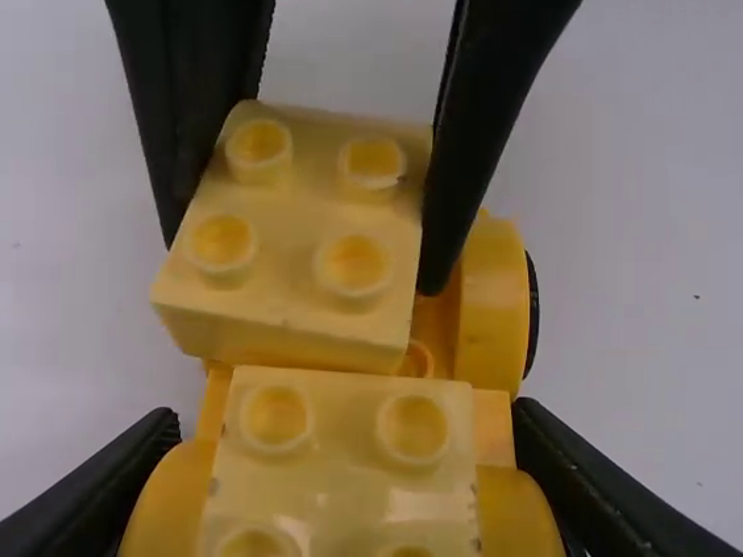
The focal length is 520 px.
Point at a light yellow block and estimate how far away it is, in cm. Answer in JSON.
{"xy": [262, 310], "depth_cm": 6.4}
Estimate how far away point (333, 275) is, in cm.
6.5
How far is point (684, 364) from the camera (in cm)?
10.8
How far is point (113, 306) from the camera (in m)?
0.119
